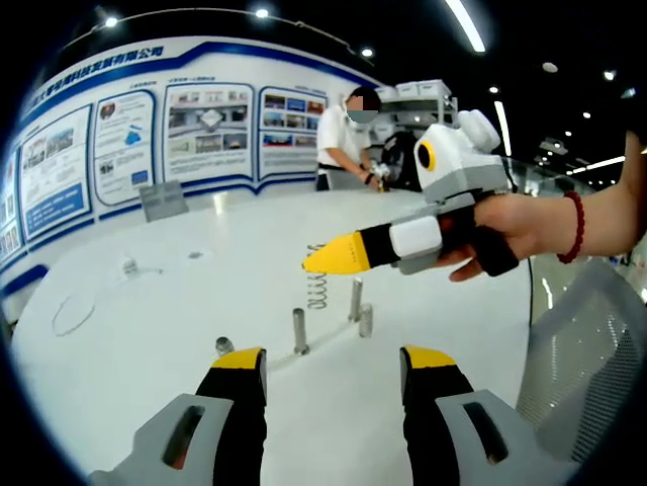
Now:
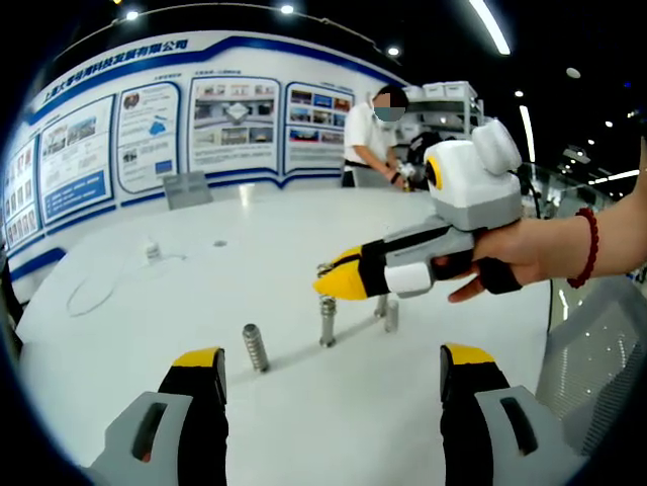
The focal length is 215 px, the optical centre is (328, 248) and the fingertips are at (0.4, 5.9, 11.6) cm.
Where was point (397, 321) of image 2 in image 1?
[371, 325]
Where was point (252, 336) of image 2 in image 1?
[225, 349]
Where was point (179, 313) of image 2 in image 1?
[158, 328]
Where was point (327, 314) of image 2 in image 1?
[298, 323]
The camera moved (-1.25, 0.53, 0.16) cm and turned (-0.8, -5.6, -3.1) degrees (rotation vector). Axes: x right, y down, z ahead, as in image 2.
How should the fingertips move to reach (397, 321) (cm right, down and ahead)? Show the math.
Same point in image 1: (371, 325)
Lens distortion: small
Without the rotation = (371, 325) rotated by (0.8, 5.6, 3.1) degrees = (389, 326)
Shift in x = 389 - 397 = -8 px, too small to triangulate
Depth: about 24.5 cm
Right of the camera: about 8.5 cm
Down from the camera: about 9.0 cm
From the fingertips = (right, down, depth) - fingertips = (8.5, 9.0, 24.5) - (0.4, 5.9, 11.6) = (8.1, 3.1, 12.9) cm
Between the fingers? no
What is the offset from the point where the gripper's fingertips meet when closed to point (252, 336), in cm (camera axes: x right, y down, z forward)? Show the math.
Same point in image 1: (225, 349)
Lens distortion: too large to triangulate
Depth: about 15.8 cm
Right of the camera: about -6.3 cm
Down from the camera: about 7.3 cm
From the fingertips = (right, down, depth) - fingertips = (-6.3, 7.3, 15.8) - (0.4, 5.9, 11.6) = (-6.7, 1.4, 4.2) cm
Between the fingers? no
